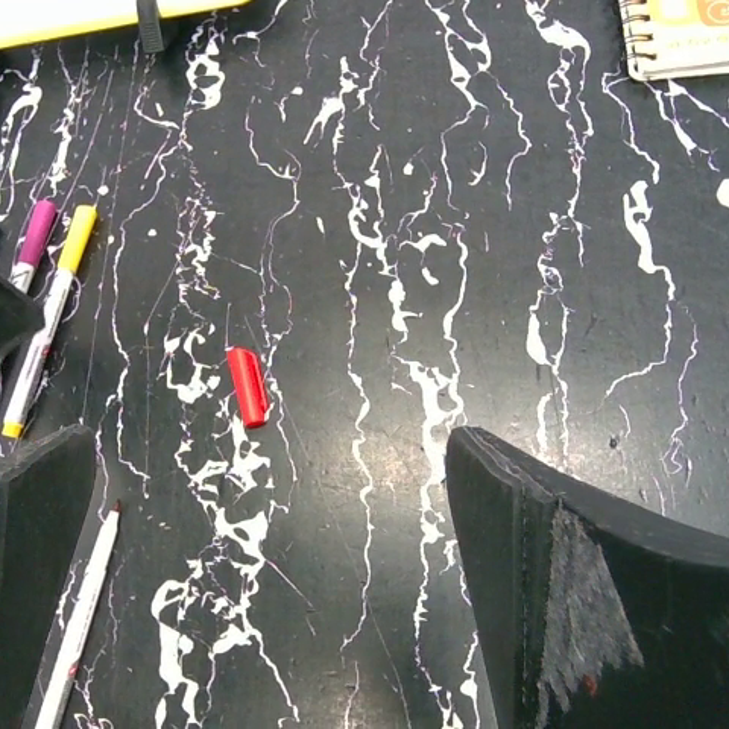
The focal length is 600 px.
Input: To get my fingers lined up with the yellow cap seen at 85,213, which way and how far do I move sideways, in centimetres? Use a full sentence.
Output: The left/right displacement of the yellow cap seen at 85,213 relative to the tool tip is 11.8cm to the left.
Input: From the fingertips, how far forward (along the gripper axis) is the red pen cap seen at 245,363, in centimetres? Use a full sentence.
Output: Moving straight along its axis, the tool tip reaches the level of the red pen cap seen at 245,363 after 12.1cm.
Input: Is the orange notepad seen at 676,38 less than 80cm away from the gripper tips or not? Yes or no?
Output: yes
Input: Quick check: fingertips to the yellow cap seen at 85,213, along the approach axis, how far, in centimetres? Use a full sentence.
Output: Only counting the approach direction, the yellow cap seen at 85,213 is forward of the fingertip plane by 22.1cm.
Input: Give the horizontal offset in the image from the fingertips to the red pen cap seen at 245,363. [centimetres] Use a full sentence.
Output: Centering the tool tip on the red pen cap seen at 245,363 calls for a sideways translation of 1.9cm to the left.
